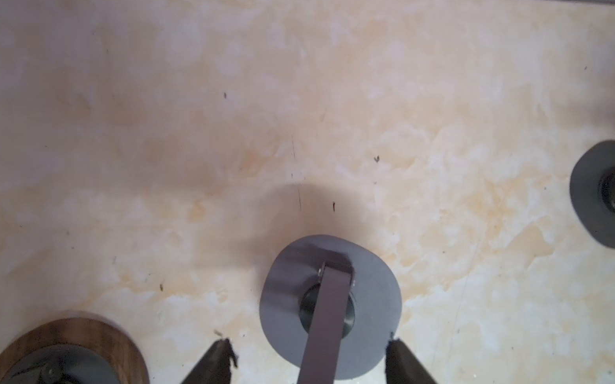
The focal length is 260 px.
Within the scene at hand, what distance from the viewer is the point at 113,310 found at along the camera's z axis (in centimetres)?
17.2

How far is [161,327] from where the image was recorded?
174 mm

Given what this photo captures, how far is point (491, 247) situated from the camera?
20.9 centimetres

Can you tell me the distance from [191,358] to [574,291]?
0.30 m

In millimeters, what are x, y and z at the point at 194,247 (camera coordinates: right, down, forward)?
(-78, 36, 182)

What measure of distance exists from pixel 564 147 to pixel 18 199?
40.9 centimetres

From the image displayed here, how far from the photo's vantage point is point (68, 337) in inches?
6.28

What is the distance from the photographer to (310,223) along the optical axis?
193 millimetres

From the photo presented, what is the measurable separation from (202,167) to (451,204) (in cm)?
18.9

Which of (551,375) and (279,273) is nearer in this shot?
(279,273)

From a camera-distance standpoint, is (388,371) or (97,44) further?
(97,44)

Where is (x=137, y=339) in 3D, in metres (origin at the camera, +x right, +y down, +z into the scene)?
(-0.113, 0.091, 0.171)

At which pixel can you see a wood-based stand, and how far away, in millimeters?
[15,348], 157 millimeters

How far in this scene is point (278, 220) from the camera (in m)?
0.19

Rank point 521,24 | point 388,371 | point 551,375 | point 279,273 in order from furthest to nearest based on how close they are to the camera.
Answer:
point 521,24 → point 551,375 → point 279,273 → point 388,371

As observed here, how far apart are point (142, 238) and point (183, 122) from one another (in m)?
0.08

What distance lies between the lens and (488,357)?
0.654 feet

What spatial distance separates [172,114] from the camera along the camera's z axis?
18.9cm
